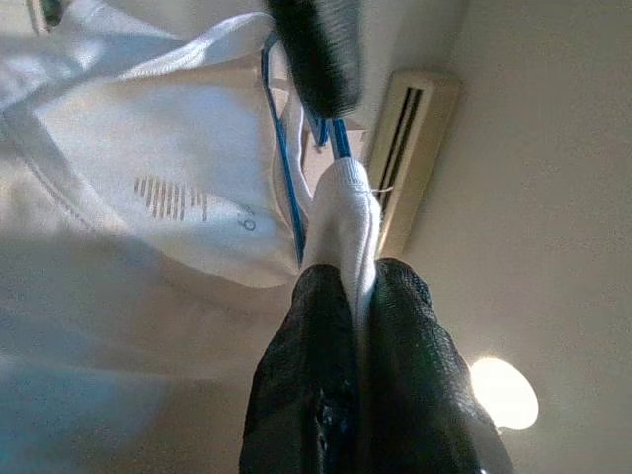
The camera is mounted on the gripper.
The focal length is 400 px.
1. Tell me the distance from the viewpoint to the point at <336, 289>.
Around 7.5 cm.
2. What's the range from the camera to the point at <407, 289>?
Around 7.4 cm.
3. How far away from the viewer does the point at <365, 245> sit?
Around 8.1 cm.
